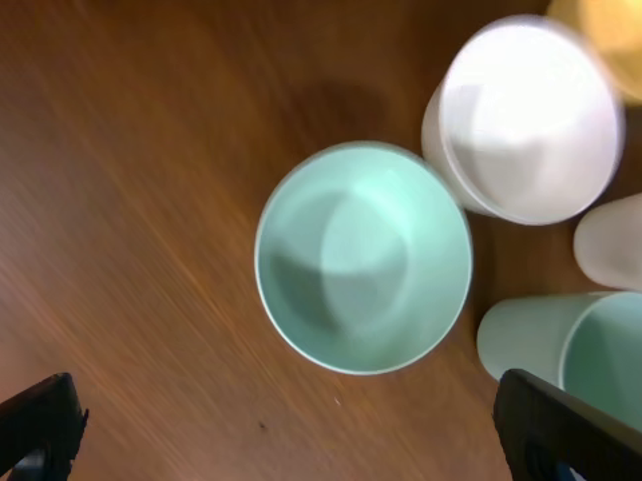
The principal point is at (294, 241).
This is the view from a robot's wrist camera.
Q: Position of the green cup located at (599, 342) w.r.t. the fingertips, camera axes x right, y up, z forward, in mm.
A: (172, -23, 145)
